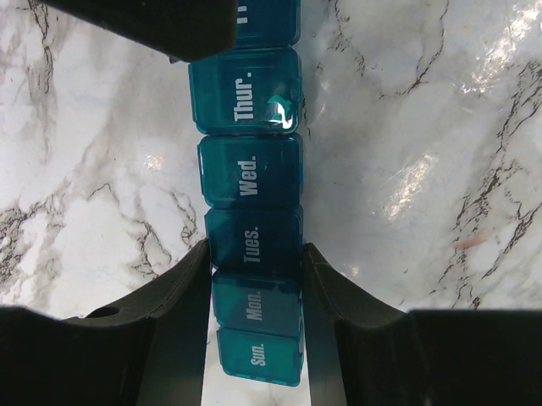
<question>More than 2 in between the camera and the spot at (x=513, y=141)? Write 1 for yes and 0 for no.</question>
<answer>1</answer>
<question>In this photo, does the spot at (x=84, y=225) lie less than 4.6 in from the point the shot was taken from? Write 1 for yes and 0 for no.</question>
<answer>0</answer>
<question>For this photo, is the spot at (x=261, y=83) or the spot at (x=319, y=102) closer to the camera?</question>
<answer>The spot at (x=261, y=83)</answer>
<question>How far away from the viewer does the spot at (x=426, y=224) sit?</question>
<answer>5.5 in</answer>
<question>What's the z-distance of the spot at (x=391, y=276) from the camera?</question>
<answer>6.0 in</answer>
